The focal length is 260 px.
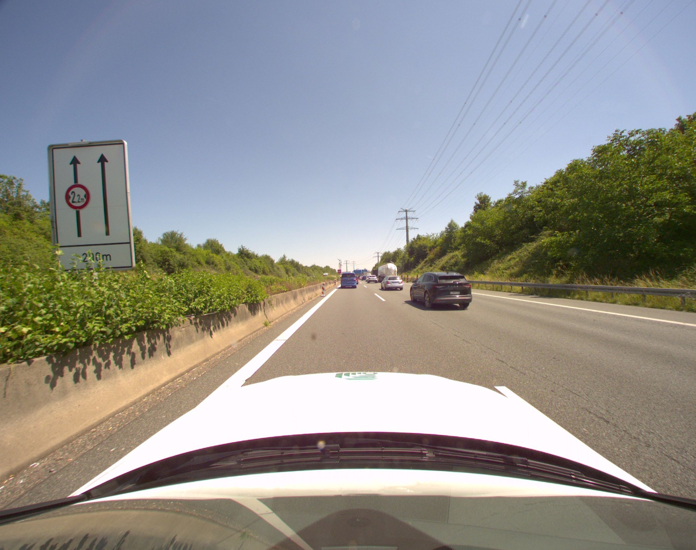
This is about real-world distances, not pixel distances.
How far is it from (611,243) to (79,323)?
22.5 meters

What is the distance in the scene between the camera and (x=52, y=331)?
265 centimetres

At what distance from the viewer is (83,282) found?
2365 centimetres

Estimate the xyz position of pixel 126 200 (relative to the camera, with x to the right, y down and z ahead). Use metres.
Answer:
(-3.65, -1.16, 4.19)

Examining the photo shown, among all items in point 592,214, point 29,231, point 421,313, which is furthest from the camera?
point 29,231

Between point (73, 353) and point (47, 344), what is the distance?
245 mm

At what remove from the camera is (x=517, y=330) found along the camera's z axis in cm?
675

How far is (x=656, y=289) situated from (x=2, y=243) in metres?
40.3

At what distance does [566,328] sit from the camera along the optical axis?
22.5 ft

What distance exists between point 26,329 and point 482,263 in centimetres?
4142

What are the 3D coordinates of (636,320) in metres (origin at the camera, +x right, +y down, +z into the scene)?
(8.53, 1.40, 7.83)

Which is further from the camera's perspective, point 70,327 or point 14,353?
point 70,327

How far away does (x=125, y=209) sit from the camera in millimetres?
4172

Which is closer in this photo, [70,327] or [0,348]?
[0,348]

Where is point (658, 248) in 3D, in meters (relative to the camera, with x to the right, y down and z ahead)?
(16.34, -1.32, 13.93)

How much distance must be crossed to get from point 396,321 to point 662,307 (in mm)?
11283

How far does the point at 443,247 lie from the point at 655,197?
4859 centimetres

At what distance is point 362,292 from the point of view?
73.4 feet

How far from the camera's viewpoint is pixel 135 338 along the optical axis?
350cm

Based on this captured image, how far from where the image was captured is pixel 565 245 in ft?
60.3

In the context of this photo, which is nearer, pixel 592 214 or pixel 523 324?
pixel 523 324

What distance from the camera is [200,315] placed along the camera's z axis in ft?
15.9

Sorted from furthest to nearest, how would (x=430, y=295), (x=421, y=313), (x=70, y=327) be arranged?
(x=430, y=295) → (x=421, y=313) → (x=70, y=327)
